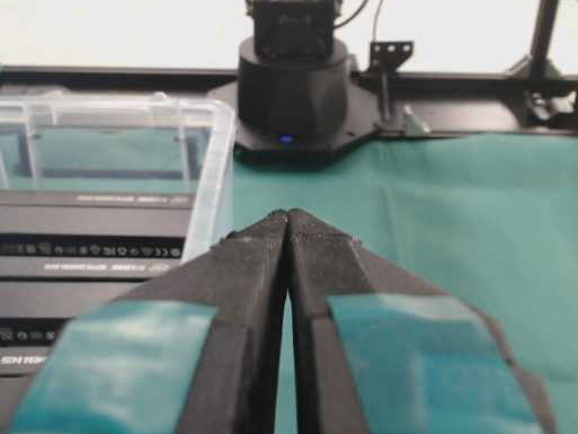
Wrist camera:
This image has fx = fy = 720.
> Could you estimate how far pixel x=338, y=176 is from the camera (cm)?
It's about 77.0 centimetres away.
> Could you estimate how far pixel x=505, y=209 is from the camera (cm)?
It's about 73.0 centimetres away.
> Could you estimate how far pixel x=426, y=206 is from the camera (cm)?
It's about 72.7 centimetres away.
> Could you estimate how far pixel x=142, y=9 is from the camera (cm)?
It's about 282.3 centimetres away.
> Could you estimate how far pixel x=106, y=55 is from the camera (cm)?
It's about 240.7 centimetres away.
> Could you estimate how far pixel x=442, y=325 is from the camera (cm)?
It's about 6.4 centimetres away.
